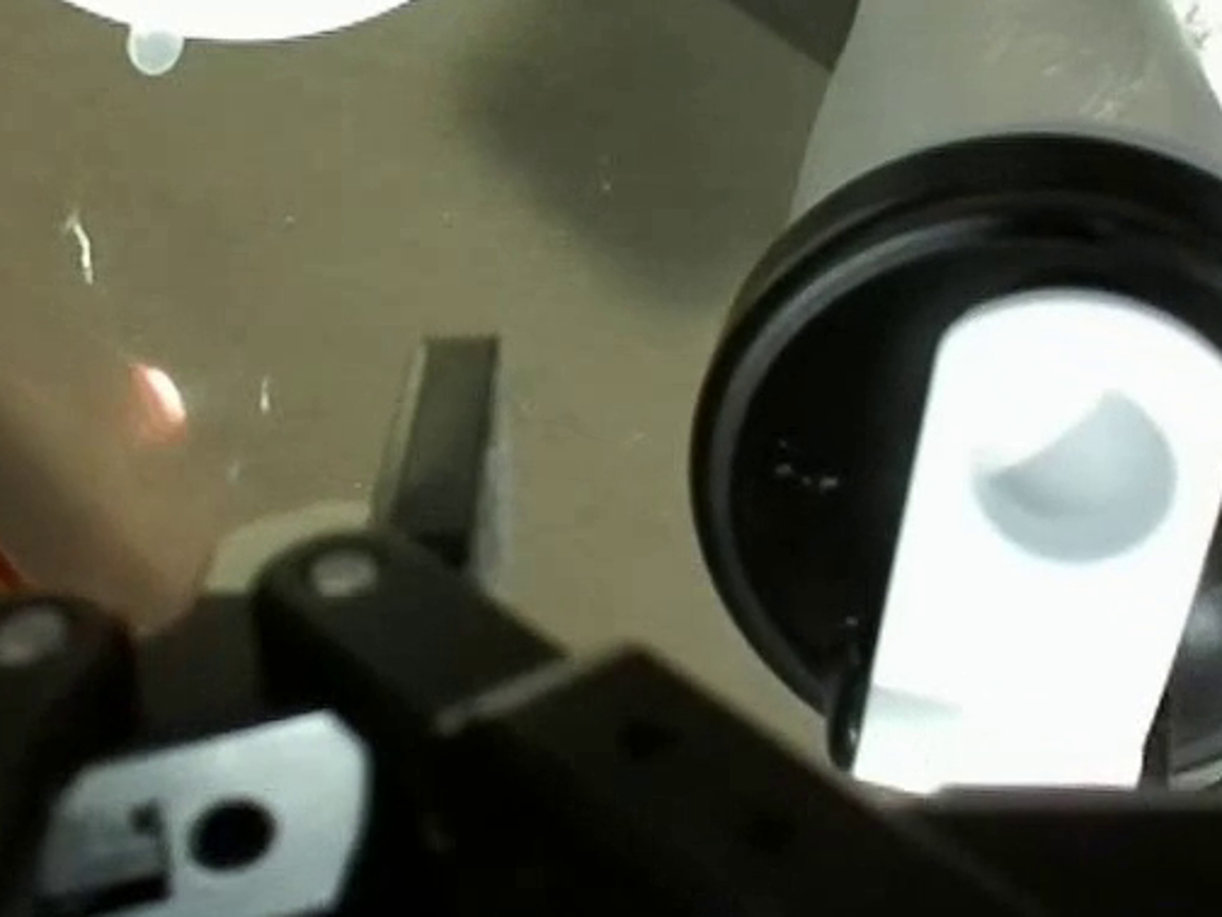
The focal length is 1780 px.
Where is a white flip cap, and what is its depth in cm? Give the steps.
Position in the image: (1077, 450)
Opposite edges: (904, 519), (1197, 585)
Apparent size = sqrt((1197 - 904)**2 + (585 - 519)**2) = 300 px
Physical size ~ 3.5 cm
Distance from the camera = focal length * physical size / apparent size = 1780 * 3.5 / 300 = 20.8 cm
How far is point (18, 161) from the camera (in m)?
0.470
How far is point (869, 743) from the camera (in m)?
0.222
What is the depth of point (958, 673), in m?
0.216
